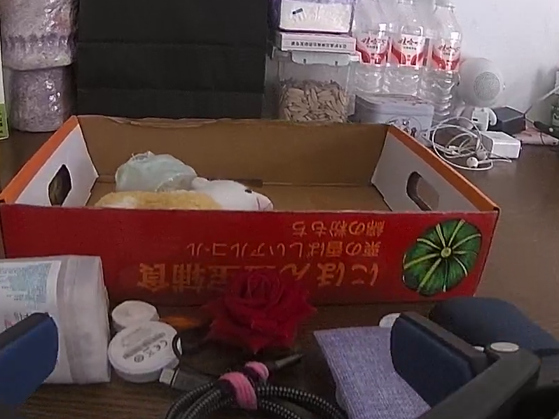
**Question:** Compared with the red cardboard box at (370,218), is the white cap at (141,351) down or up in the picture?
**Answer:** down

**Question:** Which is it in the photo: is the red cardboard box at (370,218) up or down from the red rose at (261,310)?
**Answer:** up

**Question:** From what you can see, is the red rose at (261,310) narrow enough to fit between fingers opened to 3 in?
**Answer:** yes

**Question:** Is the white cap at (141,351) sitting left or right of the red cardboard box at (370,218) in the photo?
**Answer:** left

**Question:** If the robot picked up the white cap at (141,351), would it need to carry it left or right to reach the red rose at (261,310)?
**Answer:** right

